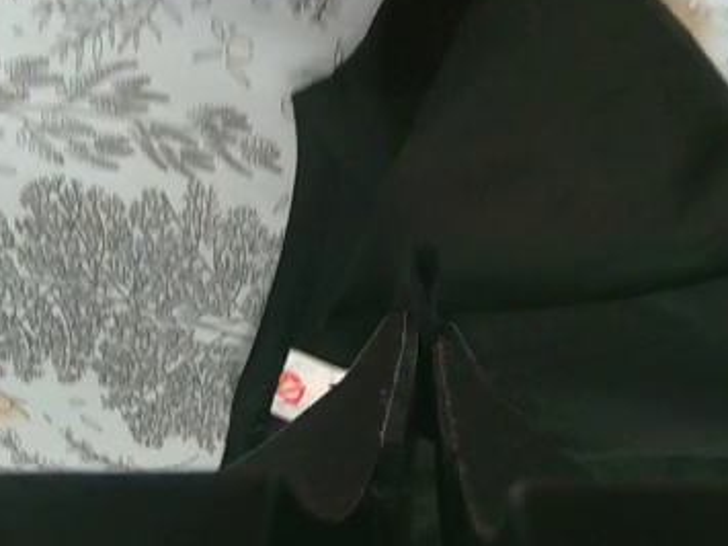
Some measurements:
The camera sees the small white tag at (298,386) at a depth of 0.286 m.
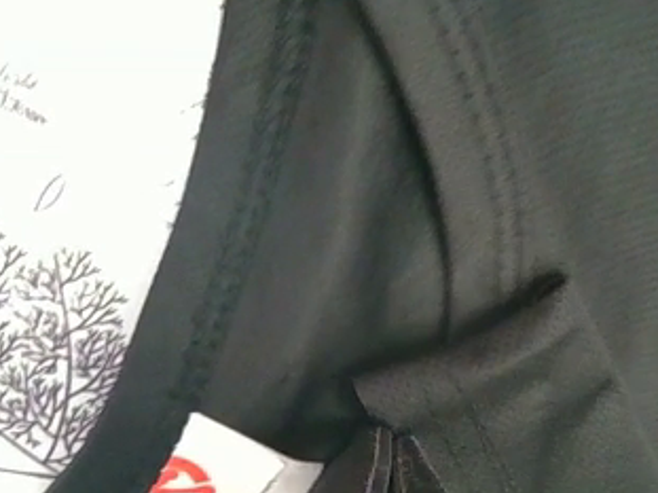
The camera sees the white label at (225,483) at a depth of 0.145 m.
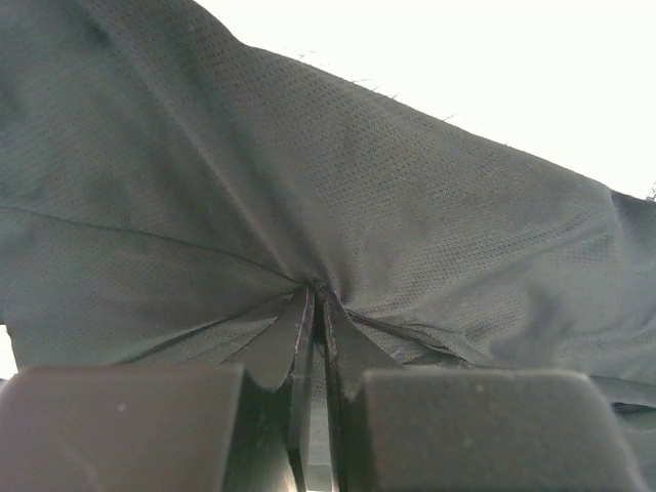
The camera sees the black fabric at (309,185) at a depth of 0.126 m.
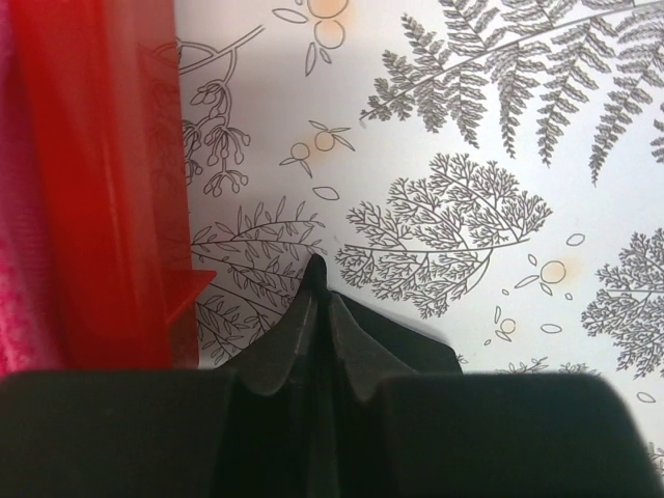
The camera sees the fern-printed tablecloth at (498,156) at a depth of 0.137 m.
